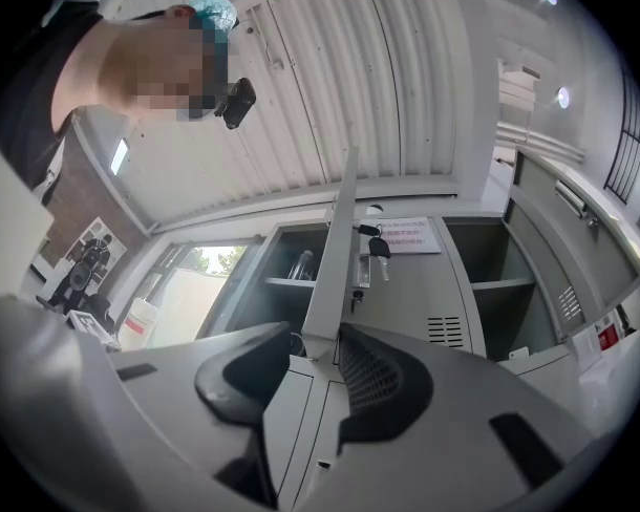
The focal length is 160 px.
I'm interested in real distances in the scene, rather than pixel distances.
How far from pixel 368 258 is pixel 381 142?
1.249 metres

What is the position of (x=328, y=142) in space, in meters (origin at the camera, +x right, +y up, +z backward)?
(0.084, 0.987, -1.193)

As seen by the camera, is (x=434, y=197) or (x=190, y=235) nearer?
(x=434, y=197)

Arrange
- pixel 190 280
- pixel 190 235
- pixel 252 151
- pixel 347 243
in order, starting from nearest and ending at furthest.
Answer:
1. pixel 347 243
2. pixel 252 151
3. pixel 190 280
4. pixel 190 235

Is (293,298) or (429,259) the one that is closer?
(429,259)

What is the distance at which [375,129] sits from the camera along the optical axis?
1.039 m

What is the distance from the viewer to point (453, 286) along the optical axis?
0.289 m

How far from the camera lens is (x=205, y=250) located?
2.133 metres

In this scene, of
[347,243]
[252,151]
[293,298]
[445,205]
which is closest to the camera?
[347,243]

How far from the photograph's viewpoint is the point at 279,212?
5.100 feet

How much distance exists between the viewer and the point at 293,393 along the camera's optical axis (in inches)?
9.49

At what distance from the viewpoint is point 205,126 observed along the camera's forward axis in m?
1.129

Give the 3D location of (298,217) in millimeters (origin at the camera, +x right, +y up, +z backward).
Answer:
(-209, 374, -1510)

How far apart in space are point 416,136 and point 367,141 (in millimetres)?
407

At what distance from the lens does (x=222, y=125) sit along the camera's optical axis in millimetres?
1133

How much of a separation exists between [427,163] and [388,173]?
0.365 m

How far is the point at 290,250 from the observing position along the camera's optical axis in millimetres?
653

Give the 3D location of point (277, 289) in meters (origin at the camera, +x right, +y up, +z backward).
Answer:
(-0.143, -0.113, -0.520)

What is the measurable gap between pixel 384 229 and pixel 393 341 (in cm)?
43.0

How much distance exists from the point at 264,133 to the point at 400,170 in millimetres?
1295

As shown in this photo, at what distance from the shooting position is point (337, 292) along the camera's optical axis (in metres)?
0.111

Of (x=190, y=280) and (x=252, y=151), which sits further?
(x=190, y=280)

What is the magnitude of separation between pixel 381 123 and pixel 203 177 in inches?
84.06
